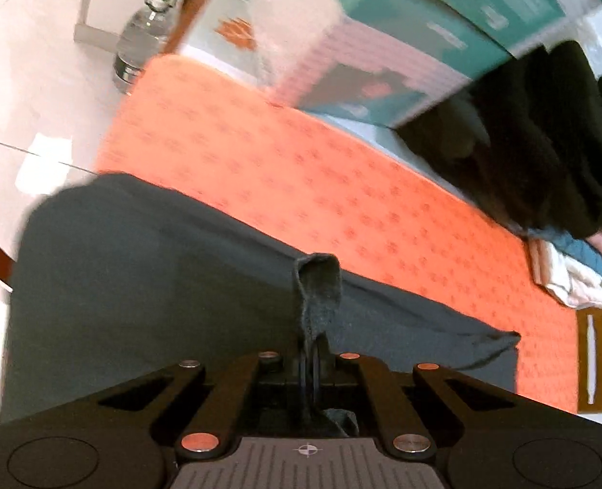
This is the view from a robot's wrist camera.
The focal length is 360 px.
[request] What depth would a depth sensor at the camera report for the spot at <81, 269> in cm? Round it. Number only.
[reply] 16
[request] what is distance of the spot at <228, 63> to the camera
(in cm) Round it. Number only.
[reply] 26
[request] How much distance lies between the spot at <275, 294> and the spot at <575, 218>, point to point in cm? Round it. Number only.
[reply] 39
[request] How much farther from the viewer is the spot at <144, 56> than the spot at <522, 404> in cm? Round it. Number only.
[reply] 81
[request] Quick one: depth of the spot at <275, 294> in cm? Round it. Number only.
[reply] 22
